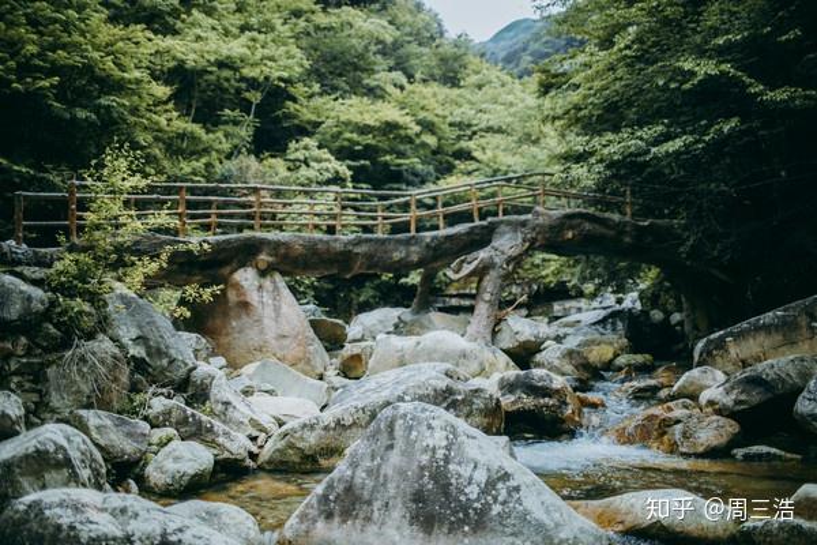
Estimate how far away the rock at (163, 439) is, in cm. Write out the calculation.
Edges: (147, 450), (178, 433)
True size: about 40.0 cm
Size in pixels = sqrt((178 - 147)^2 + (450 - 433)^2) = 35 px
Focal length: about 630 px
Distance from the camera = focal length * true size / size in pixels = 630 * 40.0 / 35 = 720.0 cm
